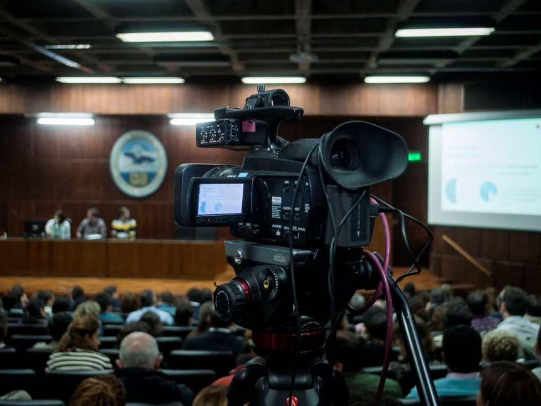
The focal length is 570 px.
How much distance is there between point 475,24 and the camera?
6.29 m

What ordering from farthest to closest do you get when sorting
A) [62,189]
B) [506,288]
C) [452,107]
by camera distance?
1. [62,189]
2. [452,107]
3. [506,288]

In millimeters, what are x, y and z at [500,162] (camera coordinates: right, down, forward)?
(3508, -612, 8663)

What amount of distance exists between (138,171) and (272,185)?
33.2 feet

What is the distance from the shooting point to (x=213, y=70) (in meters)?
9.38

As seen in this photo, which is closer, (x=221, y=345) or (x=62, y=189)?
(x=221, y=345)

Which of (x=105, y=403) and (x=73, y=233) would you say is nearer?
(x=105, y=403)

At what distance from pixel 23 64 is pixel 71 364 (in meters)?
7.39

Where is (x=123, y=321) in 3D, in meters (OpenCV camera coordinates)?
(-1.29, 1.05, 5.03)

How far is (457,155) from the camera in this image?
9.26 meters

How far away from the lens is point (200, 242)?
9.24m

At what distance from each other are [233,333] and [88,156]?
812 cm

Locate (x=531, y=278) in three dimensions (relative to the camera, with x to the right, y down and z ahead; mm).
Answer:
(3983, 1147, 8684)

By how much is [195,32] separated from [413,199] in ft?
19.1

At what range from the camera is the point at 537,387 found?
199cm

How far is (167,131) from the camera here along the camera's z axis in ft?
36.4

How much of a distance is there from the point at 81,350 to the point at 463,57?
6.94 metres

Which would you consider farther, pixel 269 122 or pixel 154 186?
pixel 154 186

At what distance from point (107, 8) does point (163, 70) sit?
3393mm

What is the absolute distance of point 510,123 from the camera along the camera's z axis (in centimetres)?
859

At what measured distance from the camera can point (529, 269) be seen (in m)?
8.70

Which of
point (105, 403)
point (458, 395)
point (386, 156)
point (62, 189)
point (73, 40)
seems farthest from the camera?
point (62, 189)

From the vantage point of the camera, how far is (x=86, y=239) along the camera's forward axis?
954 centimetres
